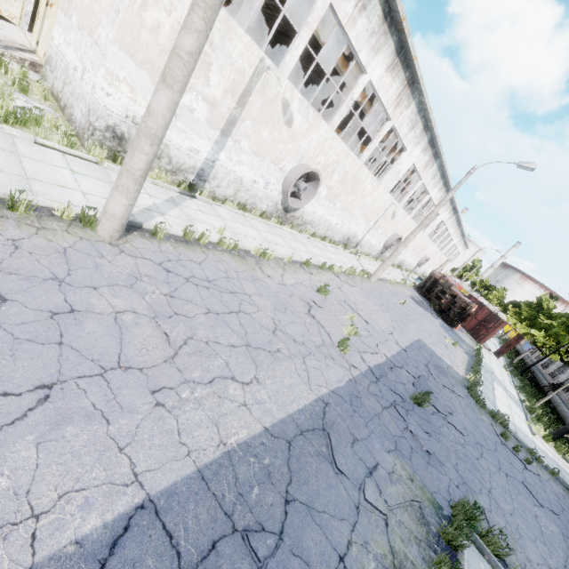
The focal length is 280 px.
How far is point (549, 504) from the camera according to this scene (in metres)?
8.73

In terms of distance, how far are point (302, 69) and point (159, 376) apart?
32839 mm

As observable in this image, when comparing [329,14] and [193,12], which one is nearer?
[193,12]

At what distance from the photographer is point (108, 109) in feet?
26.6

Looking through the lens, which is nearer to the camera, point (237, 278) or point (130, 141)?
point (237, 278)

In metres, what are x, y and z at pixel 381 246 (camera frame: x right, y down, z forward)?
(10.06, -3.91, 29.41)

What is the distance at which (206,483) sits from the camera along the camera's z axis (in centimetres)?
341

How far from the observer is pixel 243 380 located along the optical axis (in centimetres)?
507

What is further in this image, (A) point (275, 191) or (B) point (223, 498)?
(A) point (275, 191)

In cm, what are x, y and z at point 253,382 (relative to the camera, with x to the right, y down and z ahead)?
(-56, 179, 520)

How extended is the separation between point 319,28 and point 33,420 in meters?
17.1

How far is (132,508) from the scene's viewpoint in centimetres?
283

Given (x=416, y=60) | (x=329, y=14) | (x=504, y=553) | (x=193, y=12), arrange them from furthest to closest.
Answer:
1. (x=416, y=60)
2. (x=329, y=14)
3. (x=504, y=553)
4. (x=193, y=12)

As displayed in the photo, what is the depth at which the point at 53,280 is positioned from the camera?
4320mm

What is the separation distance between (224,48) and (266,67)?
1.69 metres

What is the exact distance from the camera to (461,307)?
25.0 meters

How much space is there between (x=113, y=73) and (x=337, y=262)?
43.9ft

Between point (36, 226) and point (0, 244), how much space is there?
83 cm

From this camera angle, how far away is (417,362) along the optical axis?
11.9 m

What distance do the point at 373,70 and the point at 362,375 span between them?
524 inches

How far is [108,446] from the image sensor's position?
3.10 m

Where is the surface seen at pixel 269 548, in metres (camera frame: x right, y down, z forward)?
(-0.17, 3.01, 3.24)

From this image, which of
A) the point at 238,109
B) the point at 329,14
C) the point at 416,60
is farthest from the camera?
the point at 416,60
